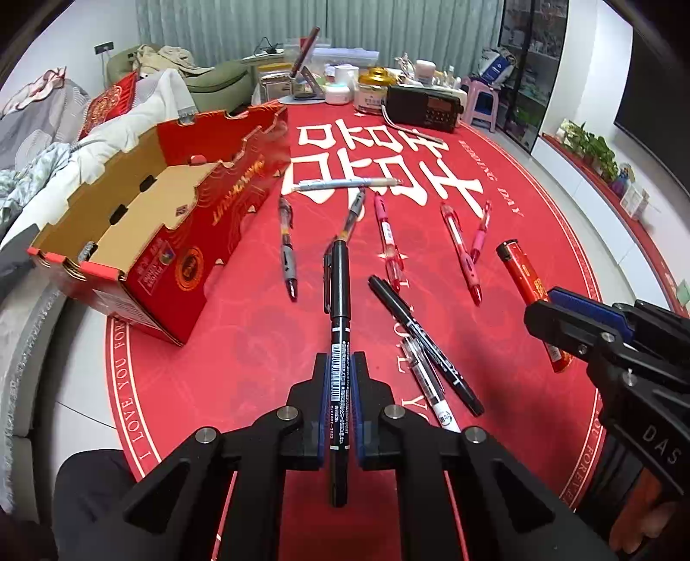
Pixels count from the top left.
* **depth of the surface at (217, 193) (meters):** 0.188
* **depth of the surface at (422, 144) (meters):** 0.408
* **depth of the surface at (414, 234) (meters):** 0.261
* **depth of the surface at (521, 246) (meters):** 0.263
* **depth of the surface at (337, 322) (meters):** 0.129
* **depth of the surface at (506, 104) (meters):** 1.540
